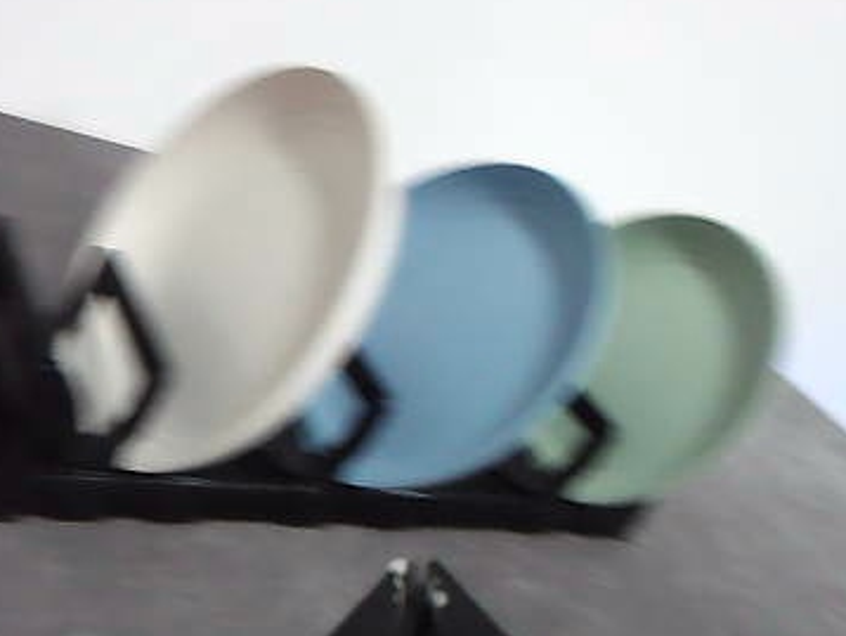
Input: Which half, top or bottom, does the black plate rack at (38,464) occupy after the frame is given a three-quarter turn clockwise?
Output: bottom
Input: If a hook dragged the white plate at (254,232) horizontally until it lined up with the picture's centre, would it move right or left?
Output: right
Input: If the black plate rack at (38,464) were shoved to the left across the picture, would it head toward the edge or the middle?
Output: the edge
